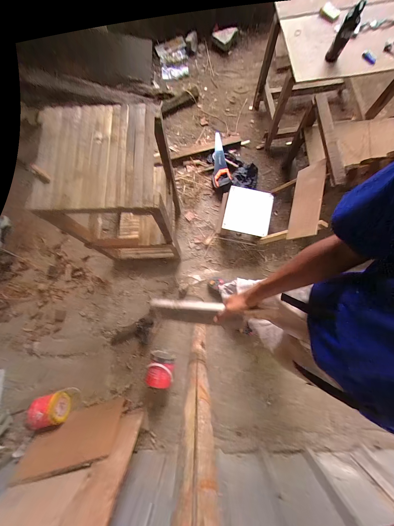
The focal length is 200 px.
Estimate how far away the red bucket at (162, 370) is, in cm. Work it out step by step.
Opposite edges: (164, 351), (157, 389)
True size ~ 22.7 cm
Apparent size = sqrt((164 - 157)**2 + (389 - 351)**2) = 39 px
Distance from the camera = focal length * true size / apparent size = 200 * 22.7 / 39 = 116.4 cm
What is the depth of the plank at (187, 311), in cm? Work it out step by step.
Opposite edges: (149, 303), (224, 309)
True size ~ 23.4 cm
Apparent size = sqrt((224 - 149)**2 + (309 - 303)**2) = 75 px
Distance from the camera = focal length * true size / apparent size = 200 * 23.4 / 75 = 62.4 cm
